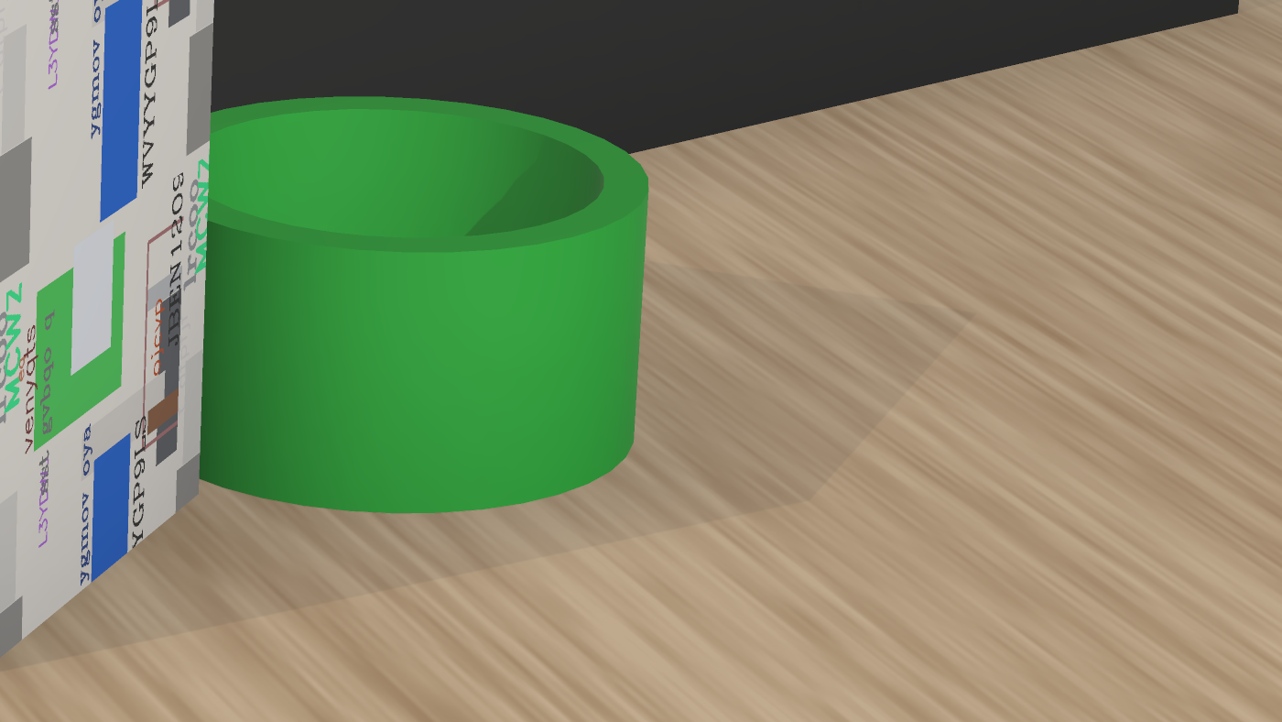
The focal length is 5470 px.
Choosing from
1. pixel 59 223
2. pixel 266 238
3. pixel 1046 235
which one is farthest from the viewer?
pixel 1046 235

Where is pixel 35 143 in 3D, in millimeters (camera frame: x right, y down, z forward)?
(-96, -34, 863)

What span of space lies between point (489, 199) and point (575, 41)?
128 millimetres

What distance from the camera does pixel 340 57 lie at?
109.6 cm

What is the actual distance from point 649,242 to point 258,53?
0.294 feet

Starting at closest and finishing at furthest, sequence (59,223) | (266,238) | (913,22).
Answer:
(59,223)
(266,238)
(913,22)

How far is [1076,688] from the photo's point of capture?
89.8 centimetres

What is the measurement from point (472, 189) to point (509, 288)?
3.00 inches

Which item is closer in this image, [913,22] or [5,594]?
[5,594]

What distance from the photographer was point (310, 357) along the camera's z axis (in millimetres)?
947

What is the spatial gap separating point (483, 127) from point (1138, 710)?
0.640ft

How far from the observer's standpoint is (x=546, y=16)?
1134 millimetres

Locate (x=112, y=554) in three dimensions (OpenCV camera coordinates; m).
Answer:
(-0.089, 0.033, 0.922)

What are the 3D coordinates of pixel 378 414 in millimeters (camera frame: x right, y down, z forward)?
(-46, 9, 949)

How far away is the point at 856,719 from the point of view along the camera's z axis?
0.88 meters

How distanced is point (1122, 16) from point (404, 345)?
1.193ft

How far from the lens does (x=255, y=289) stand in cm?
94.7

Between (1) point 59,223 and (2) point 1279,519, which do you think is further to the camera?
(2) point 1279,519

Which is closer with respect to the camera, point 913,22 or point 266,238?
point 266,238

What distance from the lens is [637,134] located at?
1.16 metres

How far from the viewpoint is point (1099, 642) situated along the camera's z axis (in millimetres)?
917

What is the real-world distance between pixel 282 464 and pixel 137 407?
0.134 feet

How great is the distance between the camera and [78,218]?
0.89m
